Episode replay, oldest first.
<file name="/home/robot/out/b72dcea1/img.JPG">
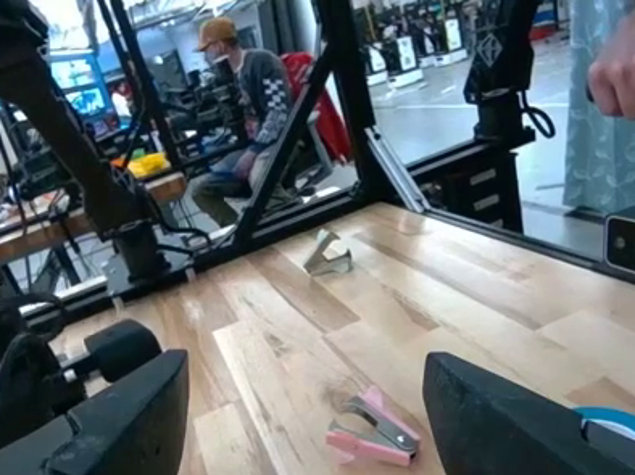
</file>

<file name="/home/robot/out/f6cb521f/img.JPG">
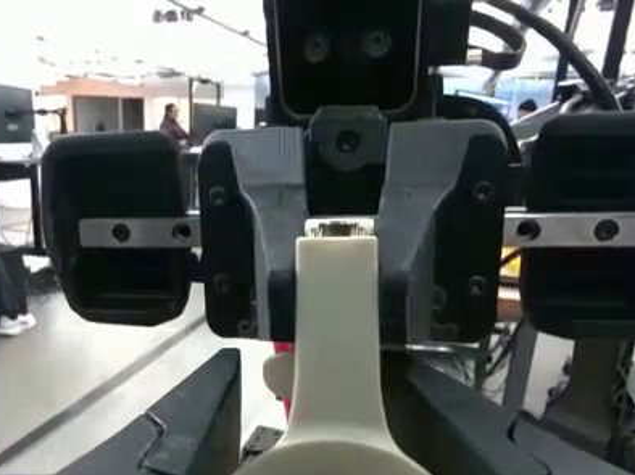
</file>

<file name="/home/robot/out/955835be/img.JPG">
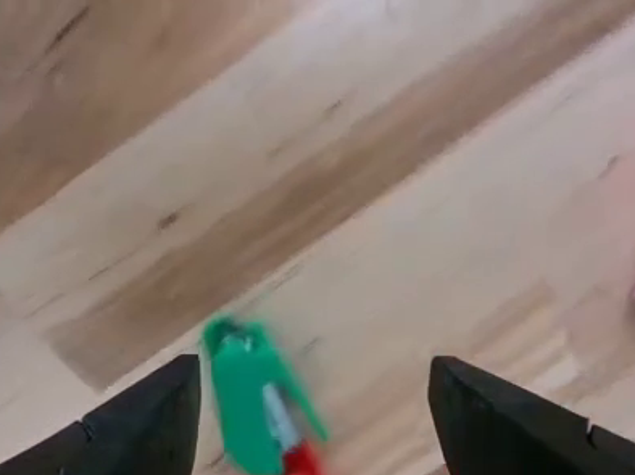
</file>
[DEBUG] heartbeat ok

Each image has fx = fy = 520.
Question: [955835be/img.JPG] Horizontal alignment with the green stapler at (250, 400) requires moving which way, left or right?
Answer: left

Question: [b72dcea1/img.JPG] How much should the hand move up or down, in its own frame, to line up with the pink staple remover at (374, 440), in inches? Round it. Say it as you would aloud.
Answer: six inches down

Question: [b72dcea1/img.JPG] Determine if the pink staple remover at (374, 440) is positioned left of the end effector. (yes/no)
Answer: no

